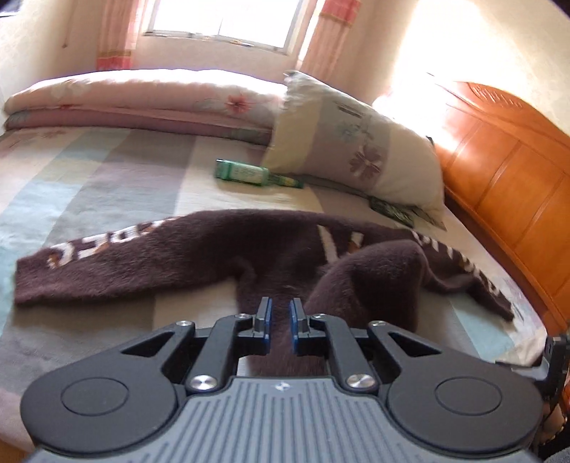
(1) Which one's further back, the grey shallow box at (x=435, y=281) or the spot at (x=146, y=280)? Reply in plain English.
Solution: I can't find the grey shallow box in this picture.
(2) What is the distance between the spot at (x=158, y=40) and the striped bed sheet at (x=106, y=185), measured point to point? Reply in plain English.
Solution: About 213.5 cm apart.
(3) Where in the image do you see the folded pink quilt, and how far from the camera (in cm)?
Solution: (x=141, y=99), 71.2 cm
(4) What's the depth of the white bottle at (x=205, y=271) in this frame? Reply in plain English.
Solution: I can't find the white bottle in this picture.
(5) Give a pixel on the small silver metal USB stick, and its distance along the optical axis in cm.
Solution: I don't see a small silver metal USB stick.
